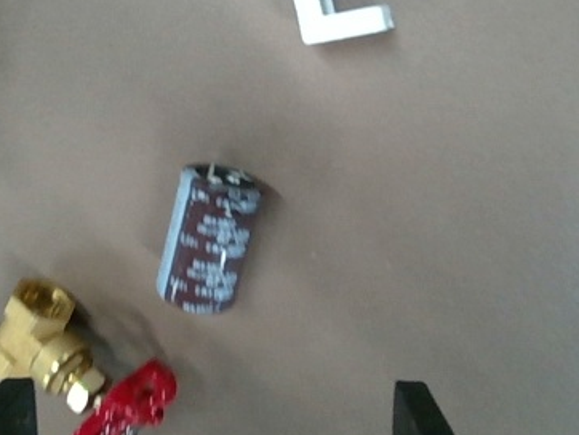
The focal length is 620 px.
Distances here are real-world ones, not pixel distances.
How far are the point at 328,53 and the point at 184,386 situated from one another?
0.472 ft

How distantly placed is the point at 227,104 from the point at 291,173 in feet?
0.11

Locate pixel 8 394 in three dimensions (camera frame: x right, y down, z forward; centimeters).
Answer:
(-6.3, 4.0, 13.8)

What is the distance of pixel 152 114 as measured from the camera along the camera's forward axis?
22.5 cm

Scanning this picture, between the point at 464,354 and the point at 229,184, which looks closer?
the point at 229,184

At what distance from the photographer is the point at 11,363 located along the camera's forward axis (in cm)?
23.5

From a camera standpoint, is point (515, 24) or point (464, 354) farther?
point (464, 354)

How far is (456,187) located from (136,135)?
0.386 ft

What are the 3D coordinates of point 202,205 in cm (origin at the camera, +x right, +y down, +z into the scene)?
(-2.9, -0.4, 20.4)

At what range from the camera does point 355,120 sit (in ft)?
0.71

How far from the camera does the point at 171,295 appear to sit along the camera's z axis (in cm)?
21.4

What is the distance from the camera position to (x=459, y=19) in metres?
0.20

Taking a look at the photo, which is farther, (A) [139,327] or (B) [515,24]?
(A) [139,327]

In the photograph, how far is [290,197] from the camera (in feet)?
0.75

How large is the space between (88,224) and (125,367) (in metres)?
0.06

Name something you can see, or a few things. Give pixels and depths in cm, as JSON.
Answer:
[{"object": "capacitor", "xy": [213, 239], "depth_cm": 20.7}]

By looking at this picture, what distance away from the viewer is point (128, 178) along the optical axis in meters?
0.23

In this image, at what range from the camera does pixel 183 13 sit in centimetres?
21.4
